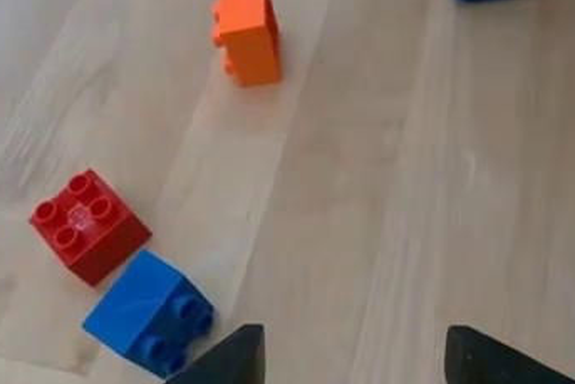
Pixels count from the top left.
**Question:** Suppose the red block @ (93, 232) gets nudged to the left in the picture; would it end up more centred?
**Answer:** no

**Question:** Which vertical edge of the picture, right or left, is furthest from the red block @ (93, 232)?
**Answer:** right

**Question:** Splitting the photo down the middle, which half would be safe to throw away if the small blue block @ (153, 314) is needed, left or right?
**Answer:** right

